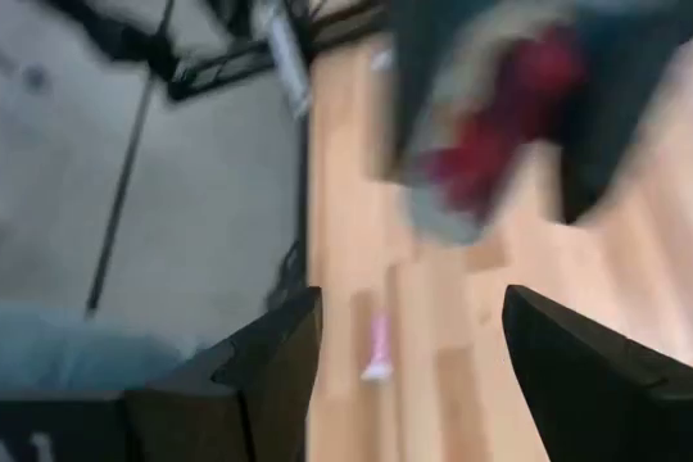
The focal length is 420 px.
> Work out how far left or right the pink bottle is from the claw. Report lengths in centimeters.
left 1.0 centimetres
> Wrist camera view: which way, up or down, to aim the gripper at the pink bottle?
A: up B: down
B
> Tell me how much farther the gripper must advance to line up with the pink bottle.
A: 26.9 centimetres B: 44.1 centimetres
A
